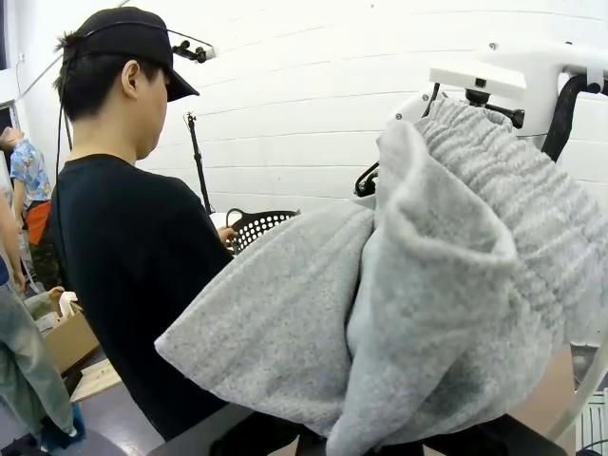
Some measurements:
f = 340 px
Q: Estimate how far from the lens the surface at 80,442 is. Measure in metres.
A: 1.37
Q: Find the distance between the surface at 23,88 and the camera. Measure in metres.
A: 3.41
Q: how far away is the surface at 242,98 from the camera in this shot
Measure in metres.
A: 2.01
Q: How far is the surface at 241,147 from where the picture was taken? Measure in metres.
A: 2.16
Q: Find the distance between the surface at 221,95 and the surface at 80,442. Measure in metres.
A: 2.30
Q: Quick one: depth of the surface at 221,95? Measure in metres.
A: 2.08
